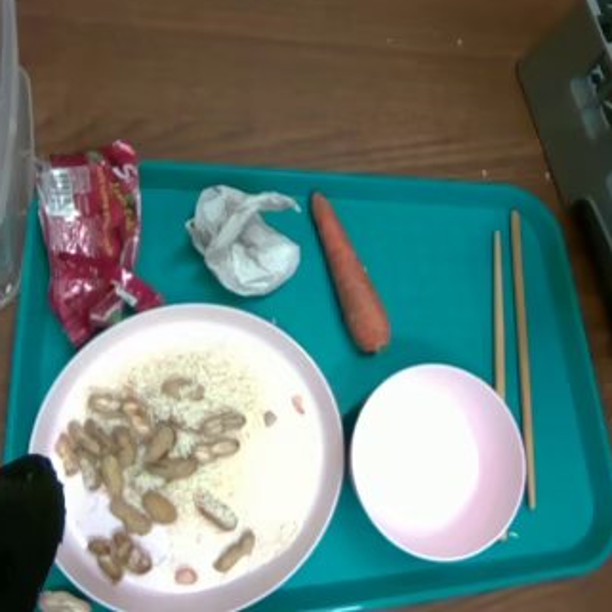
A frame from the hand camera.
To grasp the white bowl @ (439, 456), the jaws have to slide right.
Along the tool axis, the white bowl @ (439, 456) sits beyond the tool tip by 10in.
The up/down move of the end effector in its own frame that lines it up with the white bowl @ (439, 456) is 9in down.
